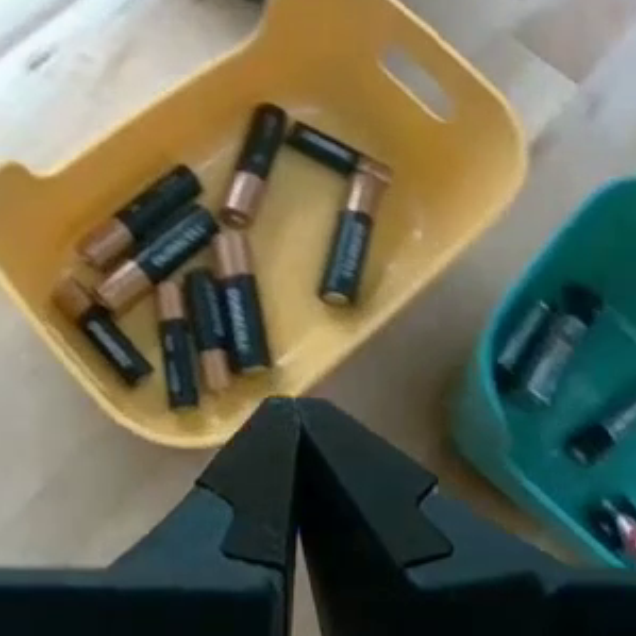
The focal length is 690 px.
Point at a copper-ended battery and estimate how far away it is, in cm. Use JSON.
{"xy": [249, 349], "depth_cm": 23.0}
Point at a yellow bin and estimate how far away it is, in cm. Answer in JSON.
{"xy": [307, 67], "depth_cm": 25.7}
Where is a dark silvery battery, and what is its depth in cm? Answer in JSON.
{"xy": [581, 303], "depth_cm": 25.0}
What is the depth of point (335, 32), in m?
0.24
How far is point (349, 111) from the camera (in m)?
0.27
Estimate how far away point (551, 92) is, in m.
0.29
